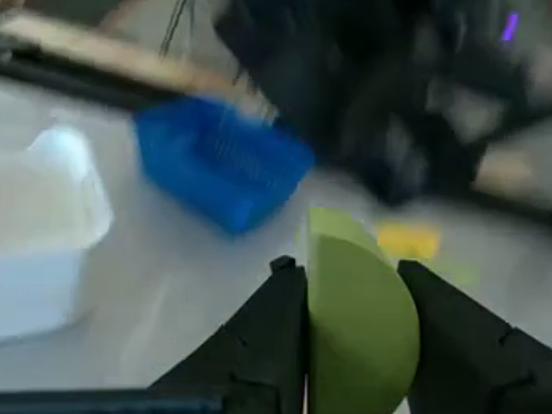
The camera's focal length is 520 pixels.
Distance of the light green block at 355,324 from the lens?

Somewhere near 8.7 cm.

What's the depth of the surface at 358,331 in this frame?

Estimated at 8.7 cm.

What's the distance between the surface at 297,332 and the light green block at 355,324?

1.3 cm

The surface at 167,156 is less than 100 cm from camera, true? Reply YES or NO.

YES

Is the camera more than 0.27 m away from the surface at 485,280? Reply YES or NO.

YES

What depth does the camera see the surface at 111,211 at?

48.5 cm from the camera.

